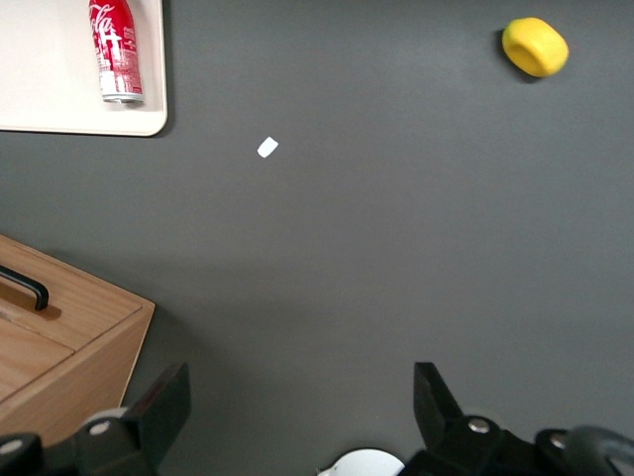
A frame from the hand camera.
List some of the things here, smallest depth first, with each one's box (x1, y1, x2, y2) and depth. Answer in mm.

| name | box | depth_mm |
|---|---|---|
| wooden drawer box | [0, 235, 155, 445] | 454 |
| yellow lemon | [502, 17, 569, 77] | 465 |
| red coca-cola bottle | [89, 0, 144, 103] | 491 |
| white tray | [0, 0, 167, 136] | 558 |
| small white rectangle | [258, 137, 278, 158] | 559 |

